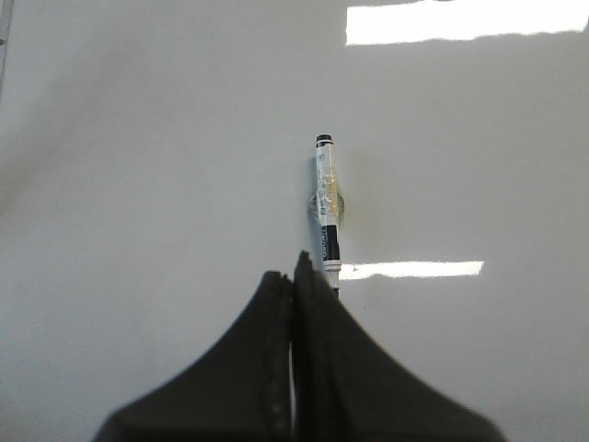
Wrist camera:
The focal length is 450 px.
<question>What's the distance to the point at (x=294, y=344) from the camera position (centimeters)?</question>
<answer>The camera is 11 cm from the point at (x=294, y=344).</answer>
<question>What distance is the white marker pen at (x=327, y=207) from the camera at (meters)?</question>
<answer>Estimated at 0.37 m.</answer>
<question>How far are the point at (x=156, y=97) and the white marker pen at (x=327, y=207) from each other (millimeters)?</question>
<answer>I'd say 187 mm.</answer>
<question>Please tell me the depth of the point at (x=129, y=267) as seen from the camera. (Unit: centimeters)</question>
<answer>Looks like 38 cm.</answer>
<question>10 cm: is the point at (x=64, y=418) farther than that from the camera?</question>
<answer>yes</answer>
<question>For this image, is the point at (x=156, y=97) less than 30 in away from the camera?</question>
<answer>yes</answer>
